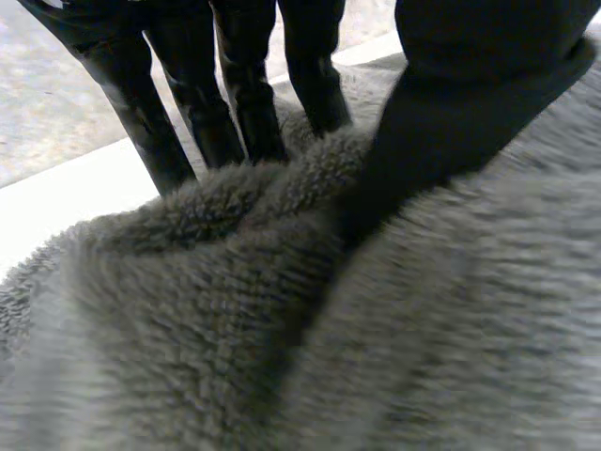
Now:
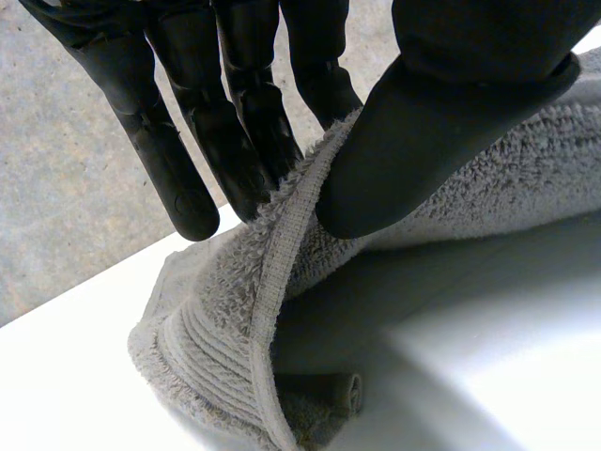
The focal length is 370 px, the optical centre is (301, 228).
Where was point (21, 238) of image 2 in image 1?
out of view
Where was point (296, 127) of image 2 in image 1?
hidden
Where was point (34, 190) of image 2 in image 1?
out of view
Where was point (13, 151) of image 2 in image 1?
out of view
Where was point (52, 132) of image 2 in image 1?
out of view
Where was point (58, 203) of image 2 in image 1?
out of view
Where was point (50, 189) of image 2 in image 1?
out of view
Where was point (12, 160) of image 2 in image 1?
out of view
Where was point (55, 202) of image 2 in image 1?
out of view
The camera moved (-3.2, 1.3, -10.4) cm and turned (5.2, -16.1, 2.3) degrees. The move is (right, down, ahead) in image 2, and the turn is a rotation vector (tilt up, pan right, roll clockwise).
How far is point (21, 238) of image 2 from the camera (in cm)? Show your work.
Same point in image 1: out of view, so can't triangulate
Depth ≈ 58.9 cm
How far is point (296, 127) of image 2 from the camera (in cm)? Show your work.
Same point in image 1: hidden, so can't triangulate
Depth ≈ 71.5 cm
